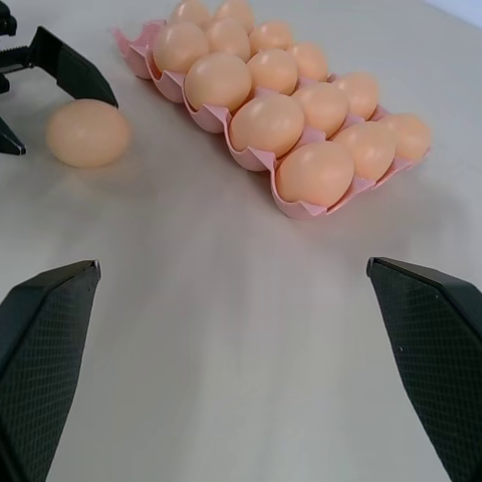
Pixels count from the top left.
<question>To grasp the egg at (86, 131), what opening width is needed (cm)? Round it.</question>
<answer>5 cm</answer>
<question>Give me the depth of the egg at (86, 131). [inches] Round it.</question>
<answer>9 in</answer>
